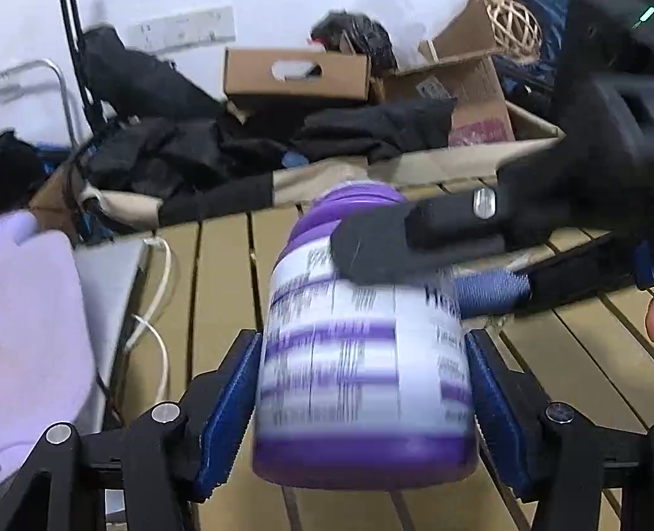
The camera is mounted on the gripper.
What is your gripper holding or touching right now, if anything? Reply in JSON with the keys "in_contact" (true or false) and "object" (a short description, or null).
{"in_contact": true, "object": "purple and white bottle with a printed label"}

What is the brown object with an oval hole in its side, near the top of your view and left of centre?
It is a cardboard box with a cut-out handle hole.

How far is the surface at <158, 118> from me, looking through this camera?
About 53.0 cm.

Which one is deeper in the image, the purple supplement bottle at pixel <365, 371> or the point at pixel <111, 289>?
The point at pixel <111, 289>.

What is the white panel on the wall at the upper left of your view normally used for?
It looks like a panel of wall sockets, which is normally used for plugging in electrical devices.

